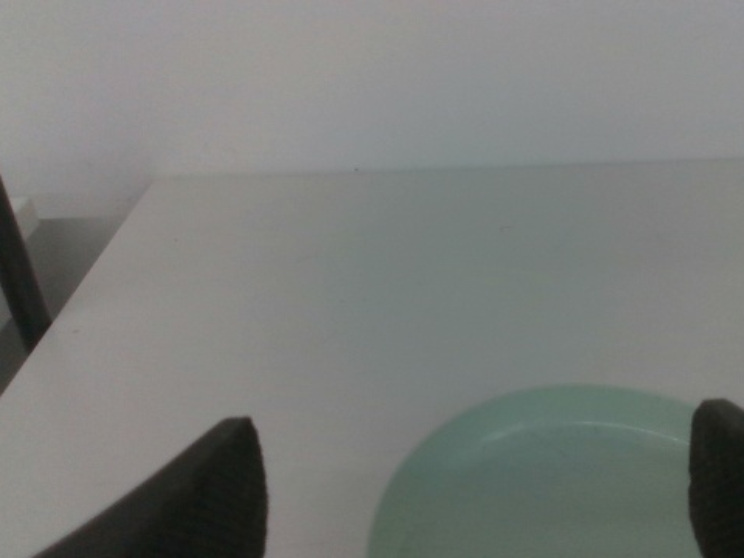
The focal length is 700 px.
Question: fingers -> the green bowl near (546,471): lateral, vertical, depth (metres)?
Answer: right 0.035 m / down 0.119 m / forward 0.161 m

Question: Compared with the jaws, is the dark upright bar near (2,216) on the left or the right?
Answer: left

Question: The dark upright bar near (2,216): how far in front of the fingers, along the direction the hand points (metres)?
Answer: about 0.300 m

